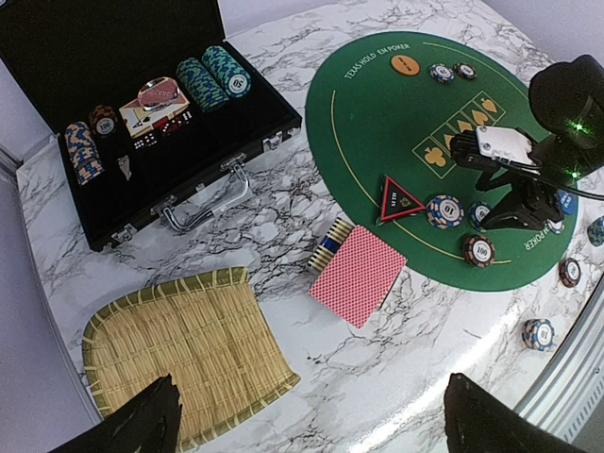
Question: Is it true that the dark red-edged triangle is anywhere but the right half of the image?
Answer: no

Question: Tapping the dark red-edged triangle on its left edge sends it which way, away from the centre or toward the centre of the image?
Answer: away from the centre

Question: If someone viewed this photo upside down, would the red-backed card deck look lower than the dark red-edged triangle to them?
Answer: no

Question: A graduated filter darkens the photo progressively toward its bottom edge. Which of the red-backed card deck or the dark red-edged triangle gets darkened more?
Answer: the red-backed card deck

